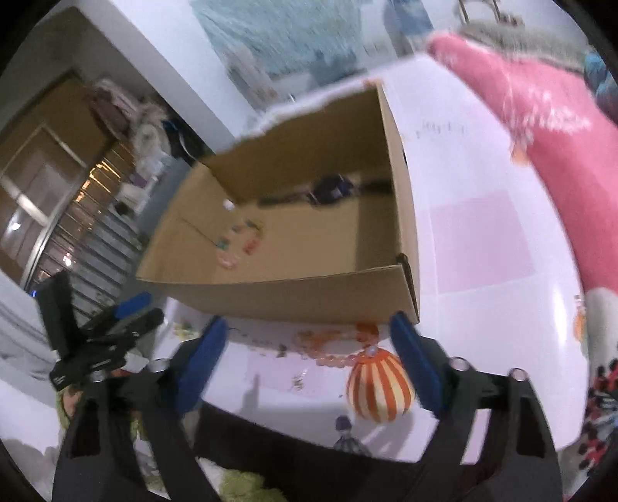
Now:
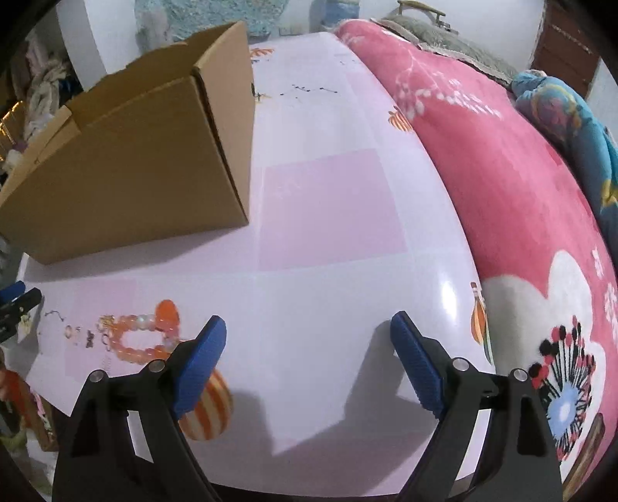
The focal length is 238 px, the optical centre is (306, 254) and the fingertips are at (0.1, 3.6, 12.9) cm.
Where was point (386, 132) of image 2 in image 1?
[511, 170]
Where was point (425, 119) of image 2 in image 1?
[535, 148]
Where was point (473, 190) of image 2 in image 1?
[577, 216]
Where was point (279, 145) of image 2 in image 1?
[432, 189]
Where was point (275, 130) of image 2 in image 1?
[425, 174]
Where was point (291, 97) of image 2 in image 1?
[426, 136]
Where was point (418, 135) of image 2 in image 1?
[534, 167]
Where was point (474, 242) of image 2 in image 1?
[579, 262]
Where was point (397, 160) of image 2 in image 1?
[522, 198]
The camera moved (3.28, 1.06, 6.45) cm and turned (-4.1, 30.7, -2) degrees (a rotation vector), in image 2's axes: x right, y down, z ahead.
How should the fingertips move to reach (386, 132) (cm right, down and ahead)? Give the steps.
Match in image 1: (511, 170)
Lens distortion: too large to triangulate
Estimated depth ~ 18.9 cm
Right of the camera ~ 7.4 cm
Down from the camera ~ -11.2 cm
Offset = (right, down, depth) - fingertips = (7.4, -11.2, 18.9) - (0.1, 3.6, 12.9) = (7.3, -14.8, 6.0) cm
Is that point where the fingertips would close? no
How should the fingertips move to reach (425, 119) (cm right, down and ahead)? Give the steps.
Match in image 1: (535, 148)
Lens distortion: too large to triangulate
Estimated depth ~ 19.6 cm
Right of the camera ~ 12.4 cm
Down from the camera ~ -14.1 cm
Offset = (right, down, depth) - fingertips = (12.4, -14.1, 19.6) - (0.1, 3.6, 12.9) = (12.3, -17.7, 6.7) cm
Is that point where the fingertips would close? no
